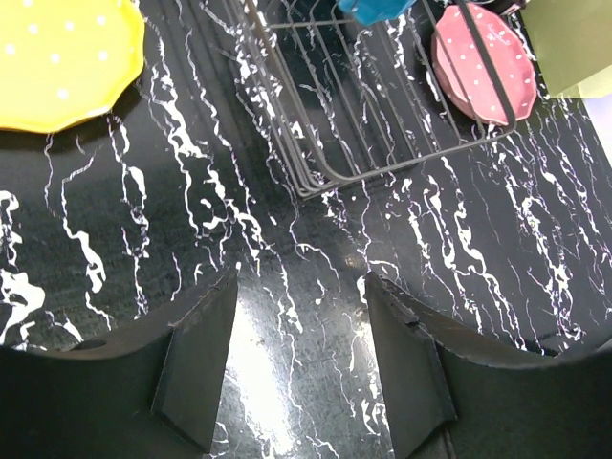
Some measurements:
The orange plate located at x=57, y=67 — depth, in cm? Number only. 32.6
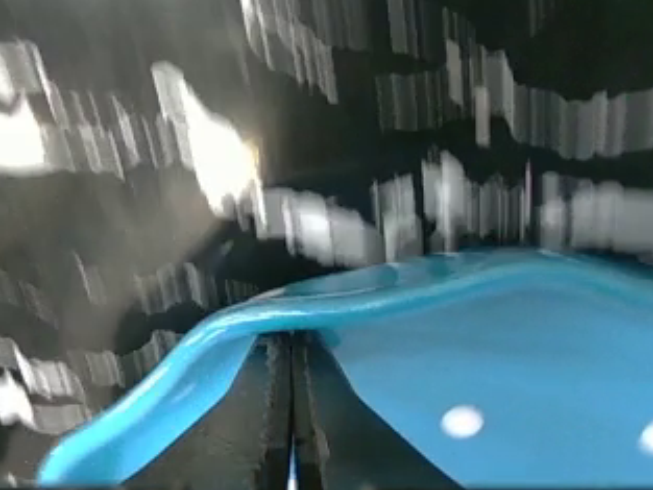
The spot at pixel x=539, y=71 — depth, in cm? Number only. 13.0
